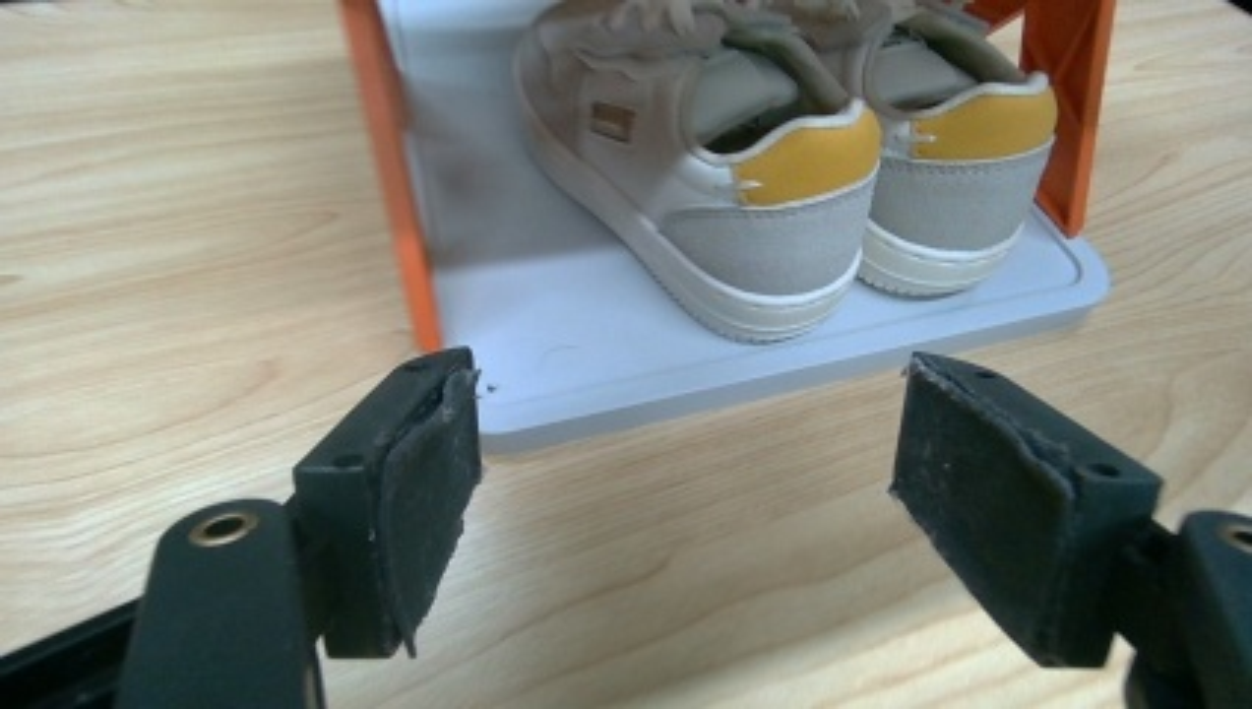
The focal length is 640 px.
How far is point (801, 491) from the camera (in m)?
0.187
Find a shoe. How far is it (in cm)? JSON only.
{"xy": [701, 137], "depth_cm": 17.7}
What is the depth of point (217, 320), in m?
0.204
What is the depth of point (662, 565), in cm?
17.2
